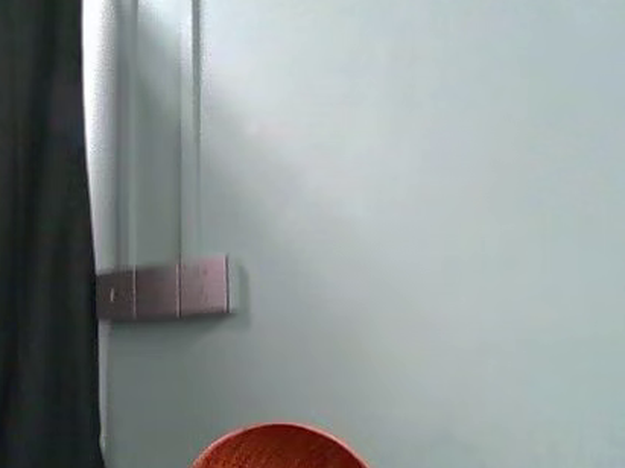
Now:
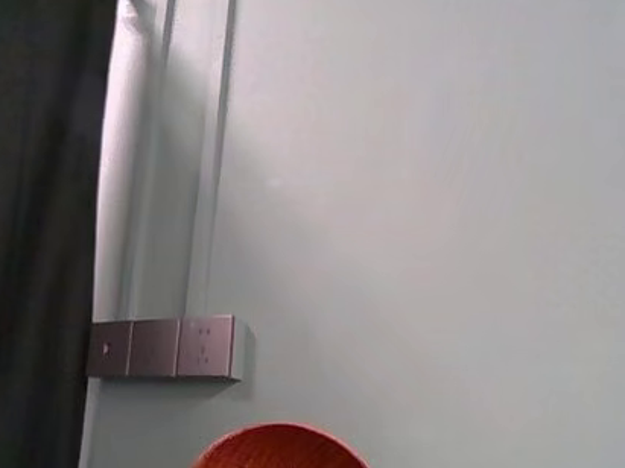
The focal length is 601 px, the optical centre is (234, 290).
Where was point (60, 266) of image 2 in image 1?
[60, 223]
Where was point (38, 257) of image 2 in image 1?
[40, 217]
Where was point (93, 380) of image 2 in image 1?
[103, 323]
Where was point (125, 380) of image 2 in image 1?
[133, 322]
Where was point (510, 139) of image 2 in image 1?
[463, 74]
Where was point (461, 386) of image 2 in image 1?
[431, 299]
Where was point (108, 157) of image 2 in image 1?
[92, 114]
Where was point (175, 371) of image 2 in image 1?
[179, 311]
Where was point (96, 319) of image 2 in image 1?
[99, 269]
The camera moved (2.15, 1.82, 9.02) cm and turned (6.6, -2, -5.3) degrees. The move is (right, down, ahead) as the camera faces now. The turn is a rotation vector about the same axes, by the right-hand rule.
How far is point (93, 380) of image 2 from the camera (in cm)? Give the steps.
Same point in image 1: (103, 323)
Lens distortion: small
With the camera's turn undone = (103, 323) rotated by (-6.6, 2, 5.3) degrees = (118, 381)
Parallax in x = 118 - 93 = 25 px
Pixels from centre = 118 - 234 = -116 px
Depth = (focal length * move right - pixels from centre * move ahead) / parallax = (601 * 2.15 - (-116) * 9.02) / 25 = (1292.15 - (-1046.32)) / 25 = 2338.47 / 25 = 93.5 cm
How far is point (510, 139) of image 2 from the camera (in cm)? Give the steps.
Same point in image 1: (463, 74)
Lens distortion: small
With the camera's turn undone = (463, 74) rotated by (-6.6, 2, 5.3) degrees = (495, 169)
Parallax in y = 169 - 139 = 30 px
Pixels from centre = 169 - 290 = -121 px
Depth = (focal length * move down - pixels from centre * move ahead) / parallax = (601 * 1.82 - (-121) * 9.02) / 30 = (1093.82 - (-1091.42)) / 30 = 2185.24 / 30 = 72.8 cm
